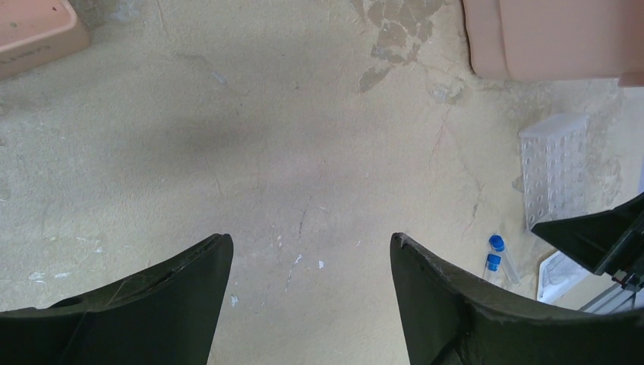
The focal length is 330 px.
Say the blue cap @ column 497, row 242 is blown rightward. Does it drift toward the middle or the edge of the image?
Answer:
the edge
From the camera's view, which side of the gripper, right or left, is the same side the blue cap @ column 497, row 242 is on?
Answer:
right
For the slowest grab of the orange divided tray @ column 61, row 39, should the gripper parked at the left or right edge of the picture be used?
Answer:
right
